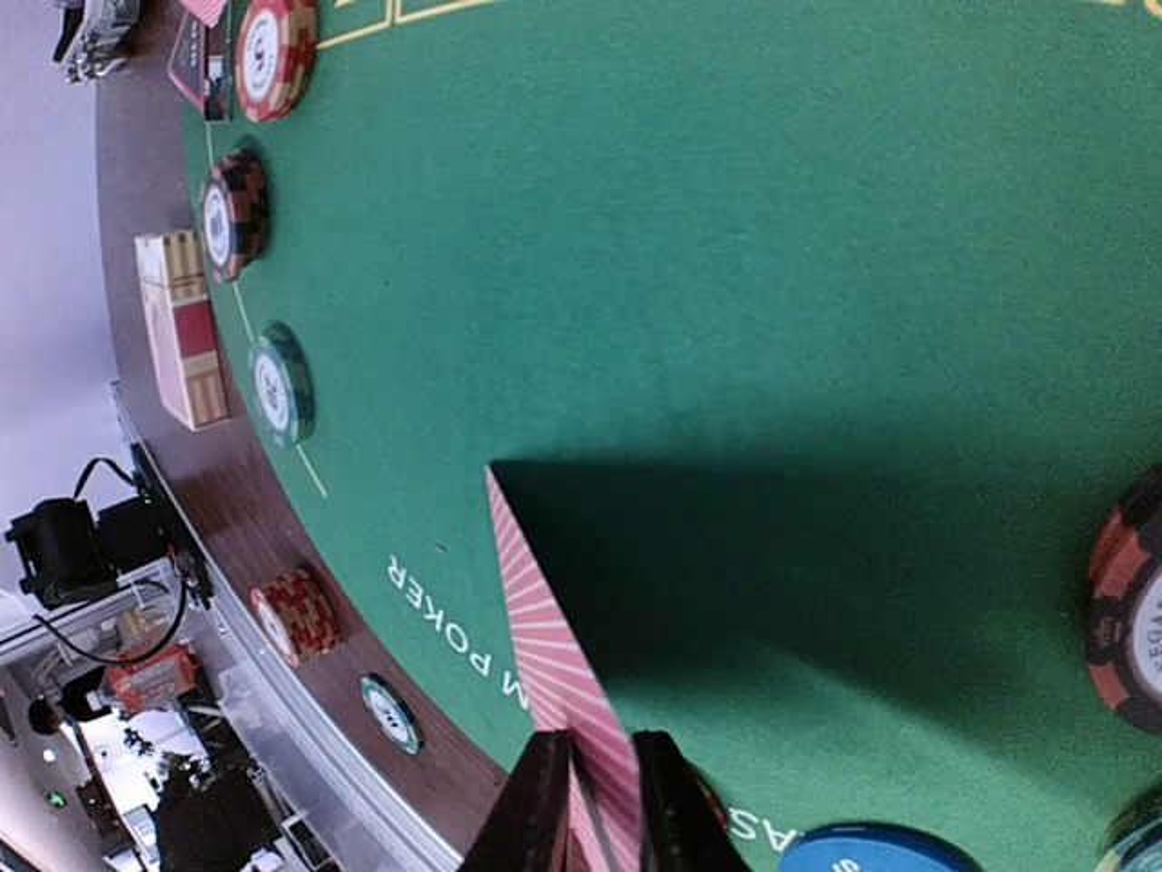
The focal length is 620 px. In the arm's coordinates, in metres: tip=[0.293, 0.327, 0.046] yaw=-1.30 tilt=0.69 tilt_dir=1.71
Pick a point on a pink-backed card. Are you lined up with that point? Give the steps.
Pink-backed card: at (567, 698)
Going straight down, the gripper lands at: (599, 761)
Error right in the picture ≈ -0.008 m
Error up in the picture ≈ 0.009 m
Picture right, in the arm's axes = (cos(yaw), sin(yaw)) = (cos(-1.30), sin(-1.30)) = (0.267, -0.964)
Picture up, in the arm's axes = (-sin(yaw), cos(yaw)) = (0.964, 0.267)
Move = error right × picture right + error up × picture up = -0.008 × (0.267, -0.964) + 0.009 × (0.964, 0.267) = (0.007, 0.010) m
New position = tip + move = (0.293, 0.327) + (0.007, 0.010) = (0.300, 0.337) m
Length of the move = √(0.007² + 0.010²) = 0.012 m
Lined up (within 0.02 m)? 0.012 < 0.02, so yes
